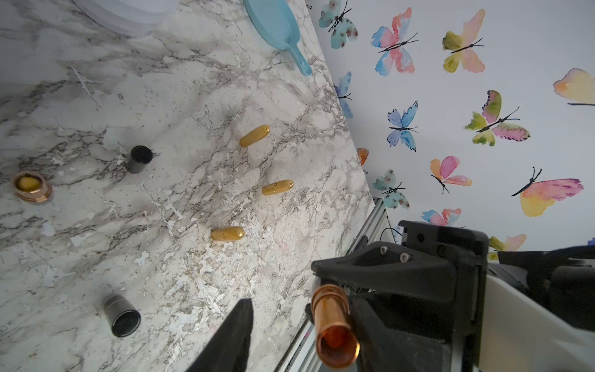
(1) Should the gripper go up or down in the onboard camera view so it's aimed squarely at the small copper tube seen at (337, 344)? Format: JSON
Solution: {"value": "down"}
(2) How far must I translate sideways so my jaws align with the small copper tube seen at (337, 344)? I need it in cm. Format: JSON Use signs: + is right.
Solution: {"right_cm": 1.7}
